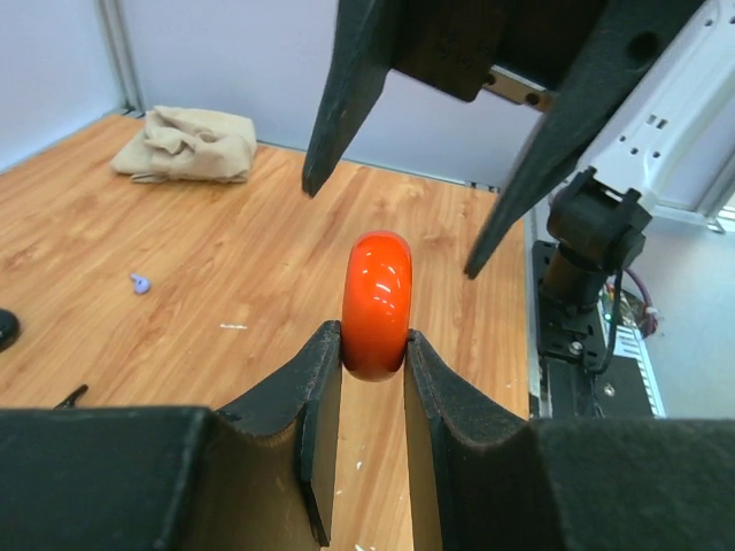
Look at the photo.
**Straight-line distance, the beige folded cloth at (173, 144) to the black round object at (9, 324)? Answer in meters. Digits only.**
0.300

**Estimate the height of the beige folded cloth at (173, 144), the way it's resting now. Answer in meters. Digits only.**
0.060

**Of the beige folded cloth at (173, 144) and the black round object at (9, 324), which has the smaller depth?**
black round object

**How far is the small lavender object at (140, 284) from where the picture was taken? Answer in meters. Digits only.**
0.466

